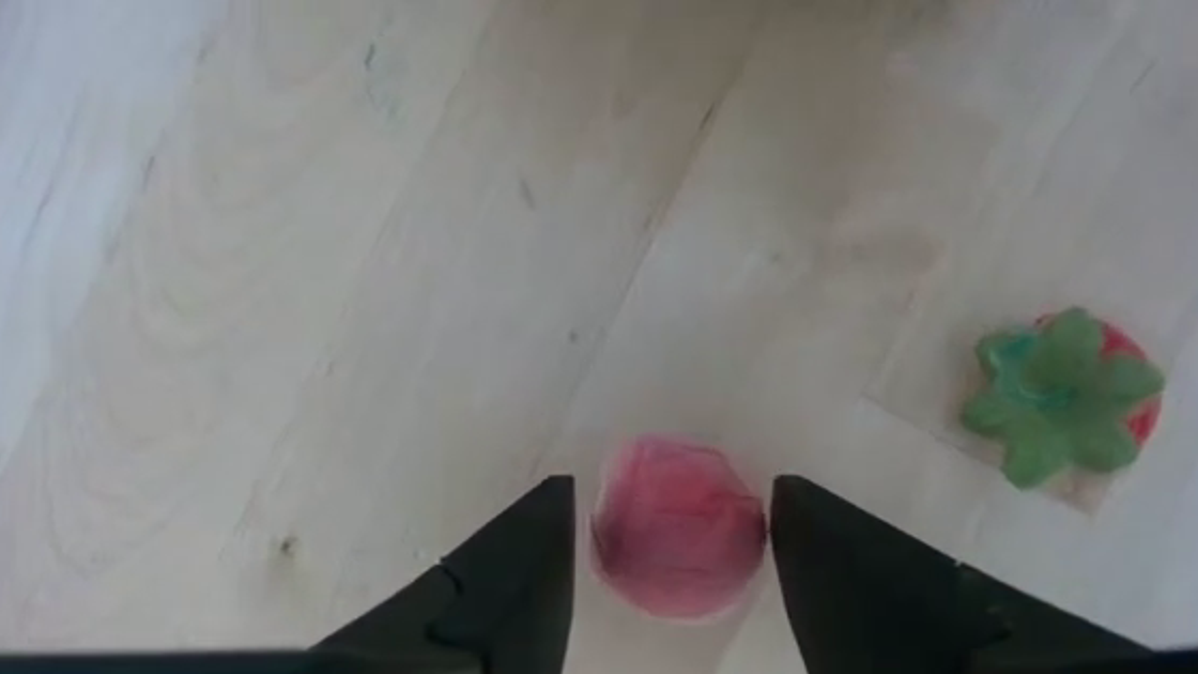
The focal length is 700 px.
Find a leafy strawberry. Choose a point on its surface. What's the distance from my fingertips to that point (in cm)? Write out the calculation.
Where the fingertips would meet: pixel (679, 512), depth: about 11.0 cm
Leafy strawberry: pixel (1060, 396), depth: about 10.9 cm
Ahead = object depth - fingertip depth = 10.9 - 11.0 = -0.1 cm
Right of the fingertips: about 6.1 cm
Down from the fingertips: about -1.8 cm
Straight-line distance = sqrt(ahead^2 + right^2 + down^2) = sqrt((-0.1)^2 + 6.1^2 + (-1.8)^2) = 6.4 cm
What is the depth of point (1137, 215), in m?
0.123
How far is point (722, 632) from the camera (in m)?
0.127
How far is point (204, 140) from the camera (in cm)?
13.4
